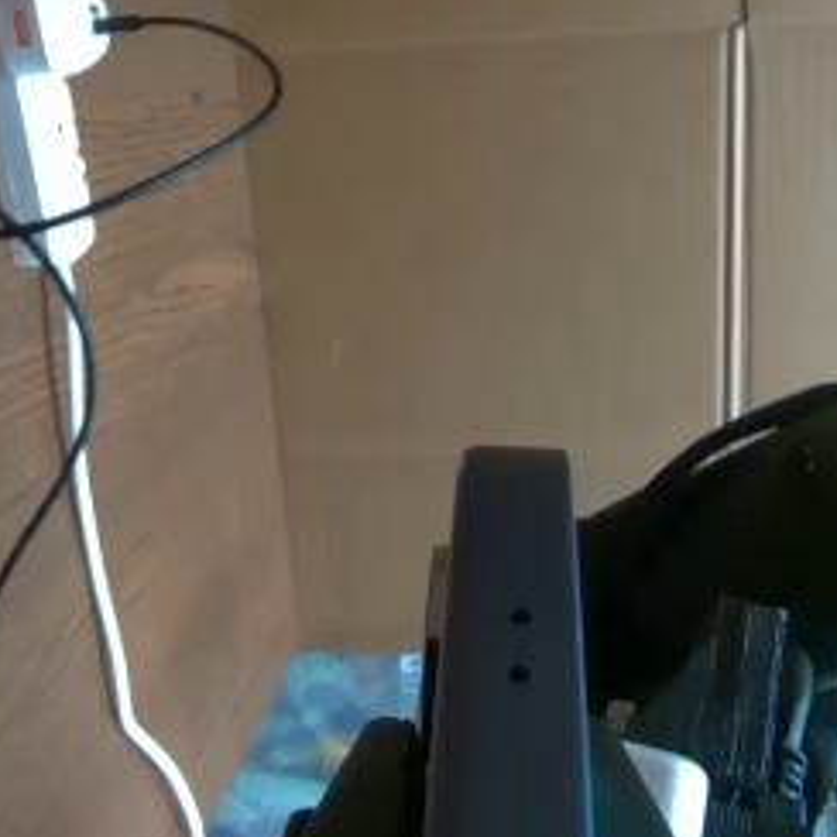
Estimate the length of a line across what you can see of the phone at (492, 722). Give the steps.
Actual span ≈ 1.1 cm
Endpoints: (433, 722), (588, 722)
Apparent span = 588 - 433 = 155 px
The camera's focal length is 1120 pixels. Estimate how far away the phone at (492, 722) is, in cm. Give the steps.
Depth = focal length * actual span / apparent span = 1120 * 1.1 / 155 = 7.9 cm
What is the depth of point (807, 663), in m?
0.234
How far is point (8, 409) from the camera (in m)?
0.596
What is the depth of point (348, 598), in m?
1.116
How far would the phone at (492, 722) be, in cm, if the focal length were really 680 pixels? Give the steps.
Depth = focal length * actual span / apparent span = 680 * 1.1 / 155 = 4.8 cm
